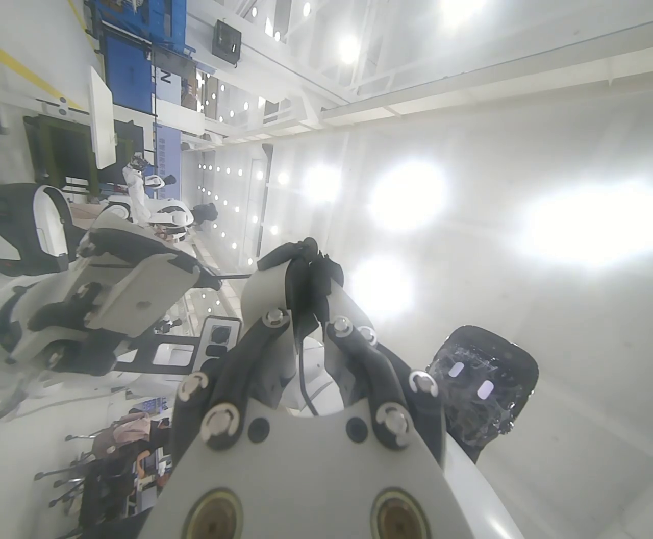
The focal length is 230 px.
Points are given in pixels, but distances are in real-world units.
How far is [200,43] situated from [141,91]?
1550 millimetres

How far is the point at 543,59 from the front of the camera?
7.746 ft

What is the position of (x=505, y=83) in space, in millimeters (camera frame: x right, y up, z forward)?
(2239, 2149, 2653)

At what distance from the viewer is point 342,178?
4992 mm

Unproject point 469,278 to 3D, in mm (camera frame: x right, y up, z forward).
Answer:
(2064, -142, 3016)

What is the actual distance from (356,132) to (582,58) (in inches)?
130.33

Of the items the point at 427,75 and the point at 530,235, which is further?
the point at 427,75

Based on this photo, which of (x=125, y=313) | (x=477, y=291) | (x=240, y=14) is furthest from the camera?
(x=240, y=14)

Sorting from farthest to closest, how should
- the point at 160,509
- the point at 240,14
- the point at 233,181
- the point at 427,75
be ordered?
the point at 233,181 > the point at 240,14 > the point at 427,75 > the point at 160,509

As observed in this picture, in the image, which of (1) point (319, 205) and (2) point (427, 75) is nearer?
(2) point (427, 75)

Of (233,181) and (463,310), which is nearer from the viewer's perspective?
(463,310)

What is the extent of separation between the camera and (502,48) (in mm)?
2712

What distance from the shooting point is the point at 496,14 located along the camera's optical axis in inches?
109.47

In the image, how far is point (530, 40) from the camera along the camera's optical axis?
248.9cm

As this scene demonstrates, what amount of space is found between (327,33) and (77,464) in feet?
25.740

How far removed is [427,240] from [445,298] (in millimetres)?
889

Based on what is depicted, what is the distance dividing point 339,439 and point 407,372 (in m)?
0.032

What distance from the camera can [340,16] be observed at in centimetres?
444.4

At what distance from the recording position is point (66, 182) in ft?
6.836

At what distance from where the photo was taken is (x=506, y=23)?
8.801 feet

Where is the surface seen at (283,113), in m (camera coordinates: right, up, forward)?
(-0.771, 3.953, 5.816)

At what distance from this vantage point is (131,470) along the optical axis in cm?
236.5

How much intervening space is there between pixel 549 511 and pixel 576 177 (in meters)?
3.546
